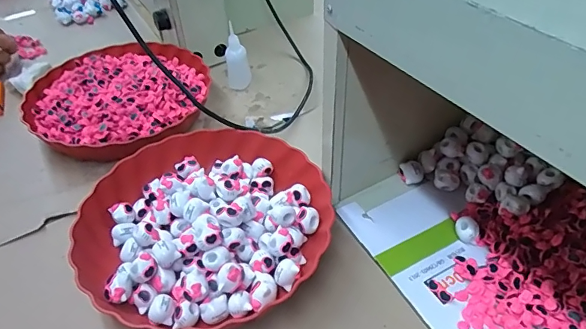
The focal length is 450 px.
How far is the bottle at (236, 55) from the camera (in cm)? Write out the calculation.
Edge pixels: (229, 20), (237, 90)
Real size ≈ 10.6 cm
Size in pixels = sqrt((237 - 229)^2 + (90 - 20)^2) = 70 px
Distance from the camera = focal length * real size / size in pixels = 450 * 10.6 / 70 = 68.1 cm
